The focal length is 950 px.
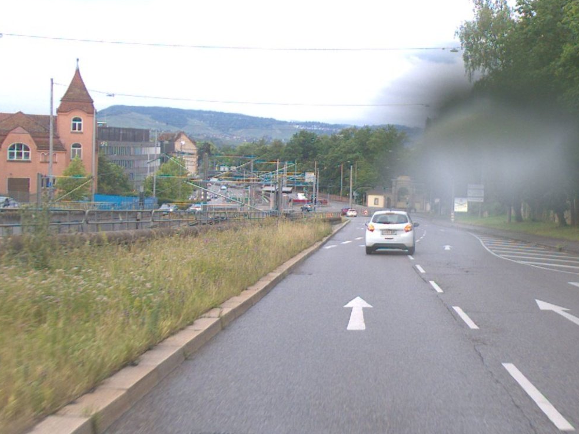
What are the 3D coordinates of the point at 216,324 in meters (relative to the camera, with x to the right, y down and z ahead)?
(-0.84, 1.21, 11.37)

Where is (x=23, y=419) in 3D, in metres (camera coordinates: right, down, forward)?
(-1.61, 1.18, 6.04)

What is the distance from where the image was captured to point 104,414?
6.46 metres

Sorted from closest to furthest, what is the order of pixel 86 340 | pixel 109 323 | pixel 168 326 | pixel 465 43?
pixel 86 340 < pixel 109 323 < pixel 168 326 < pixel 465 43

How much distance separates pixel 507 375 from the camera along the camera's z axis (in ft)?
28.0

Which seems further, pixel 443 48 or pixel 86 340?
pixel 443 48

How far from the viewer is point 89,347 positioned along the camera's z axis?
792cm

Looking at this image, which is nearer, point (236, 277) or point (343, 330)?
point (343, 330)

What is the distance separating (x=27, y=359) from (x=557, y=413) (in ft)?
12.6

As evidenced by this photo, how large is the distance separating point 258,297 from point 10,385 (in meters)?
9.12

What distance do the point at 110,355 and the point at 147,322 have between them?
4.36 feet

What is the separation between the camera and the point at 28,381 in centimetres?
671

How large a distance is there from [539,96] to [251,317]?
5714 centimetres

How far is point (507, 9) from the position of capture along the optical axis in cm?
6662

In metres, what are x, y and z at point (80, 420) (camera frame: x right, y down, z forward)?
(-1.32, 1.23, 6.26)

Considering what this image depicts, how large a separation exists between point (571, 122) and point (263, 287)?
115 ft

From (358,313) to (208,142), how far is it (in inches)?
2377

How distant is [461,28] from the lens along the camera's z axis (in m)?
67.2

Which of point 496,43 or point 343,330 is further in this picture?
point 496,43

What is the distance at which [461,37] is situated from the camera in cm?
6660

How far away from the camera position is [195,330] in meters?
10.6

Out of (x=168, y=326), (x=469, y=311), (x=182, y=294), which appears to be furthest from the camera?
(x=469, y=311)

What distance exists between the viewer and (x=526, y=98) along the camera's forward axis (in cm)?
5952
